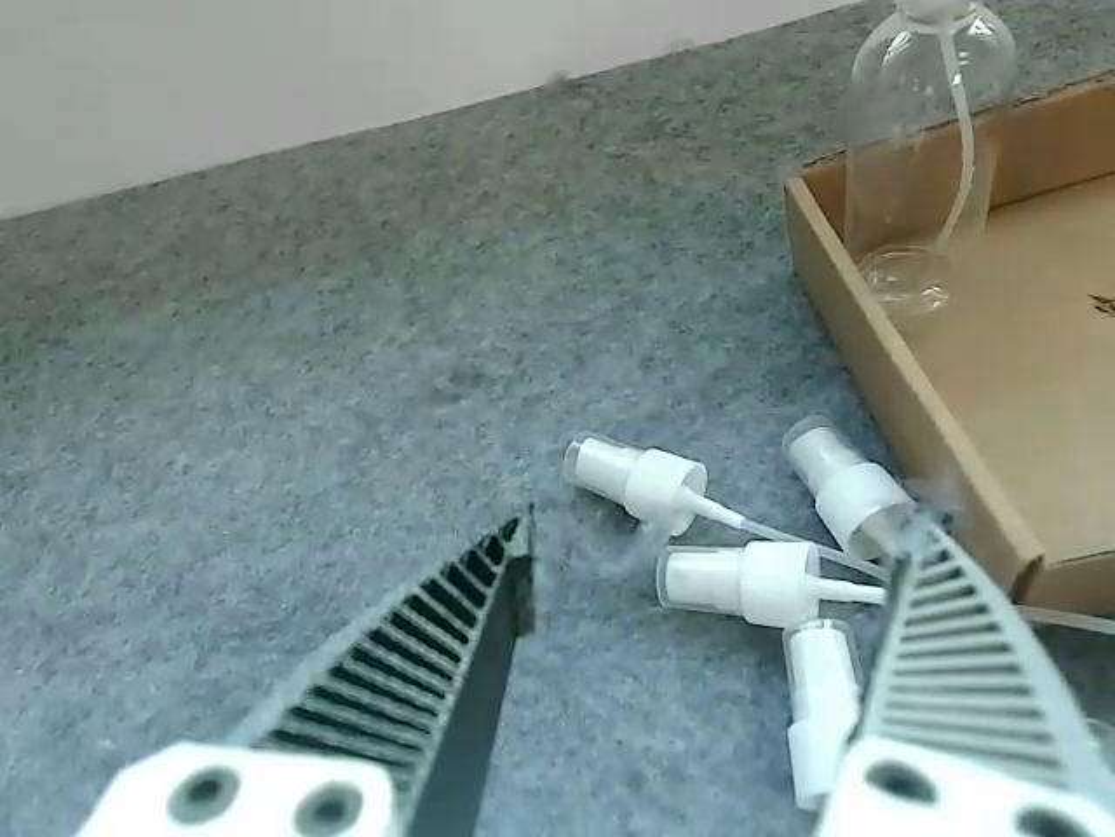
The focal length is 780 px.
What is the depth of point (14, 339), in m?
0.400
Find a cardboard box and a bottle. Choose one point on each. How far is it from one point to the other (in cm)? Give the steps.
Cardboard box: pixel (988, 391), depth ≈ 24.3 cm
Bottle: pixel (934, 65), depth ≈ 20.6 cm
Gap across the image ≈ 9.1 cm
Depth gap = 24.3 - 20.6 = 3.7 cm
Total distance = √(gap across the image² + depth gap²) = √(9.1² + 3.7²) = 9.8 cm
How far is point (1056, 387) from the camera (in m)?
0.238
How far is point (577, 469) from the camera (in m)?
0.250
